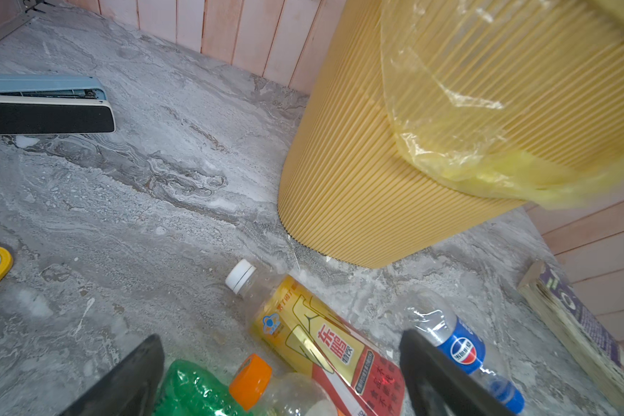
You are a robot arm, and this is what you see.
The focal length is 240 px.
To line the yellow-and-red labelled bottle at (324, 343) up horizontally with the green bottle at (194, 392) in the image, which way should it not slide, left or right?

right

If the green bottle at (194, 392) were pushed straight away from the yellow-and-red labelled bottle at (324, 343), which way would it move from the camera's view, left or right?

left

